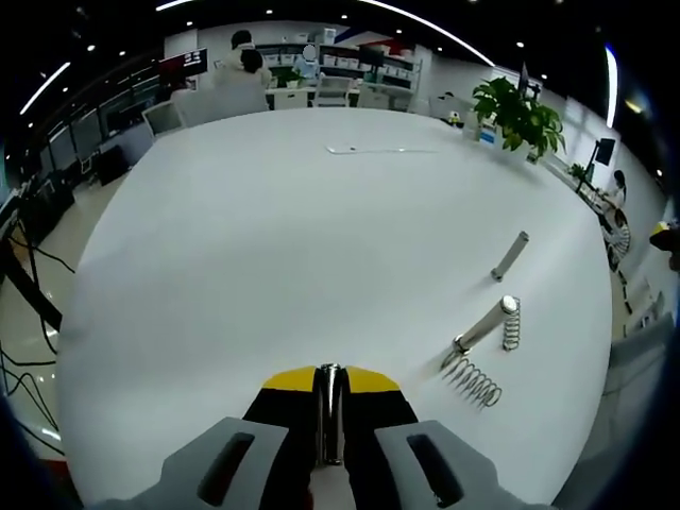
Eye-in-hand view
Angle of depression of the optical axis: 45°
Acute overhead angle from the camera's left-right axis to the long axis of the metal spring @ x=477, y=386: 44°
